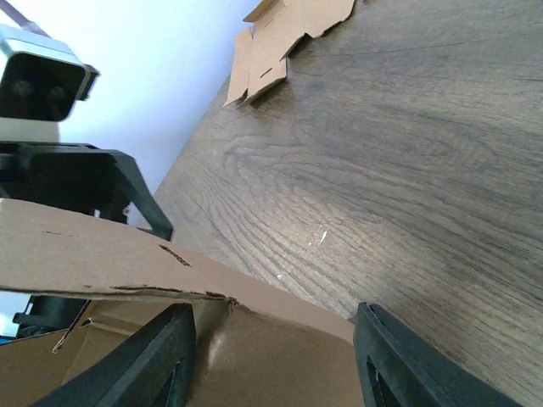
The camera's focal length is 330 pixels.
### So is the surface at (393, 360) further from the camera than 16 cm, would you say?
no

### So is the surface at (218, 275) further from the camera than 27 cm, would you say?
no

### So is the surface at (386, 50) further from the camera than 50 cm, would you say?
no

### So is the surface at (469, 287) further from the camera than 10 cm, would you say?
yes

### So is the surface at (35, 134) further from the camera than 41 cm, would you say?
no

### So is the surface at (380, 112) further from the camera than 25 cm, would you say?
yes

